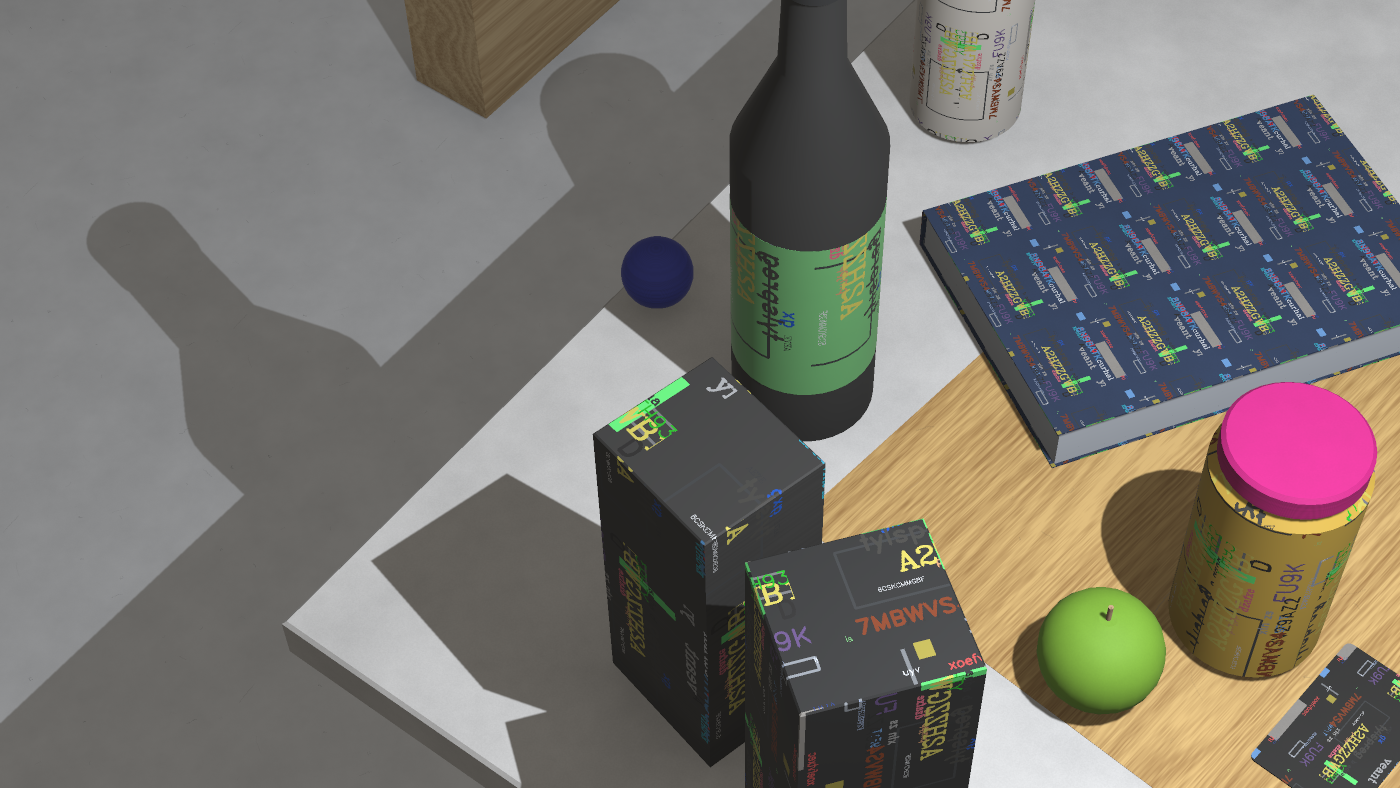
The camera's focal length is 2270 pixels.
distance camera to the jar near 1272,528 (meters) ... 1.00
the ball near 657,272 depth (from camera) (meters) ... 1.22
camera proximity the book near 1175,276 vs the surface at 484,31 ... book near 1175,276
